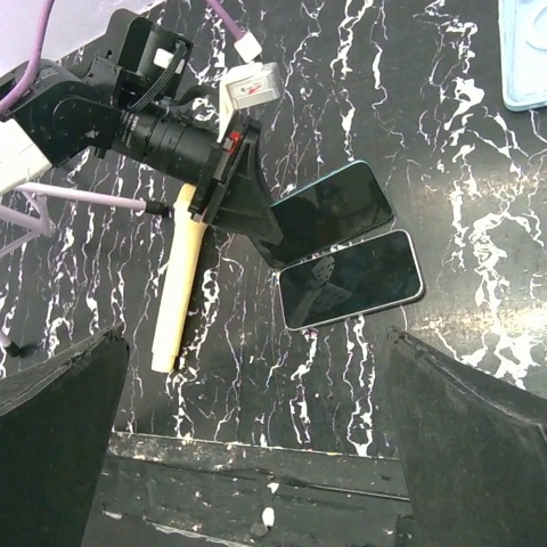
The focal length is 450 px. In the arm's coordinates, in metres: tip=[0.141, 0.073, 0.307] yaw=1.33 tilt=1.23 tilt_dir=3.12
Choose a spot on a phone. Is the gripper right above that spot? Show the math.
Phone: pixel (368, 276)
Where the gripper would land: (433, 387)
Error right in the image ≈ -0.048 m
Error up in the image ≈ 0.108 m
Image right, in the arm's axes = (cos(yaw), sin(yaw)) = (cos(1.33), sin(1.33)) = (0.238, 0.971)
Image up, in the arm's axes = (-sin(yaw), cos(yaw)) = (-0.971, 0.238)
Move = error right * image right + error up * image up = -0.048 * (0.238, 0.971) + 0.108 * (-0.971, 0.238) = (-0.116, -0.021) m
Goal = tip + move = (0.141, 0.073) + (-0.116, -0.021) = (0.025, 0.052) m
Length of the move = sqrt((-0.116)^2 + (-0.021)^2) = 0.118 m
Lined up (within 0.02 m)? 0.118 >= 0.02, so no
